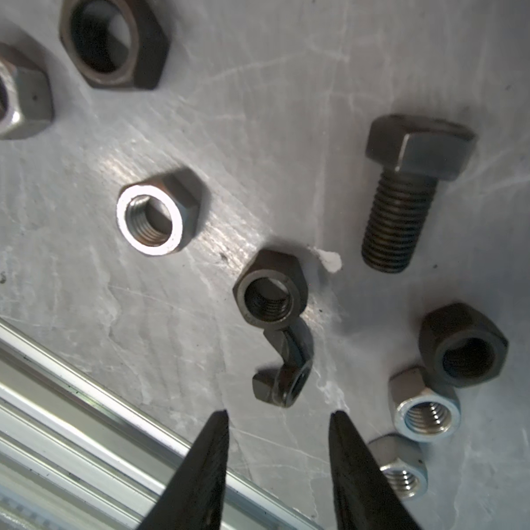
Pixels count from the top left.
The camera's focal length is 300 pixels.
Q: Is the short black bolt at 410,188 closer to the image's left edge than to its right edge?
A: no
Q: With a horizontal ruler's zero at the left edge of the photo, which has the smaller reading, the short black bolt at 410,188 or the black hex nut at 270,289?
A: the black hex nut
